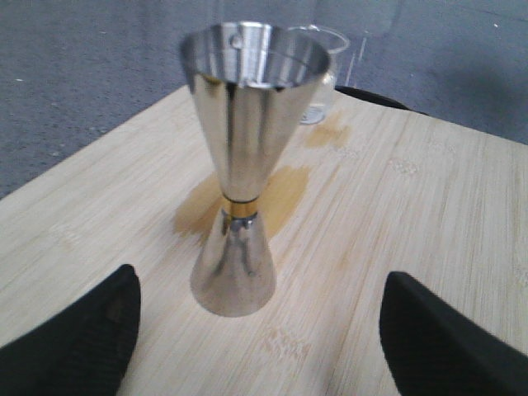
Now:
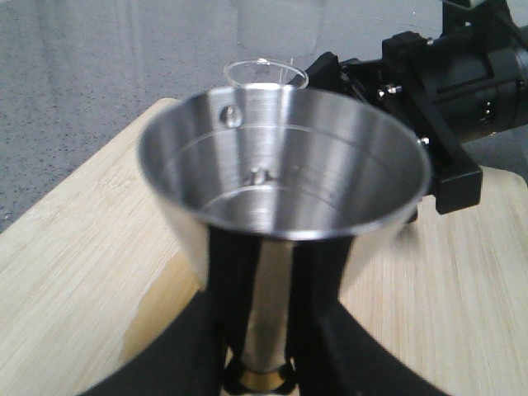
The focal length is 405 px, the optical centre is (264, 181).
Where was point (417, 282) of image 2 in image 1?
[407, 214]
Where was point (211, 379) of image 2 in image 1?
moved
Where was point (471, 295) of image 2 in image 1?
[451, 230]
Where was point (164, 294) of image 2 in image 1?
[207, 190]
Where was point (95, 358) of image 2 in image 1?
[155, 218]
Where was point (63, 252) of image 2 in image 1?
[142, 154]
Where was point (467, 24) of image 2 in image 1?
moved
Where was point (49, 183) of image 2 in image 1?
[136, 113]
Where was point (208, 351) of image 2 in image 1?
on the gripper
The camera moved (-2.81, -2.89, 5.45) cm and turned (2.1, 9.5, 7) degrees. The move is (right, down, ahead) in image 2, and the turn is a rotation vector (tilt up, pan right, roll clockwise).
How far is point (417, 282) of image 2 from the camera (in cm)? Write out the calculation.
Same point in image 1: (407, 214)
Lens distortion: small
Corrected for the turn = (407, 214) rotated by (-2.1, -9.5, -7) degrees = (339, 214)
Disparity in x = 339 - 417 = -78 px
Pixels from centre = 339 - 264 = 75 px
Depth = (focal length · move right - pixels from centre · move ahead) / disparity = (405 · (-2.81) - 75 · 5.45) / (-78) = (-1138.05 - 408.75) / (-78) = -1546.8 / (-78) = 19.8 cm
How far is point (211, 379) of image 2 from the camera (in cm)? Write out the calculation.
Same point in image 1: it moved, so can't triangulate
Estimated depth ≈ 8.7 cm
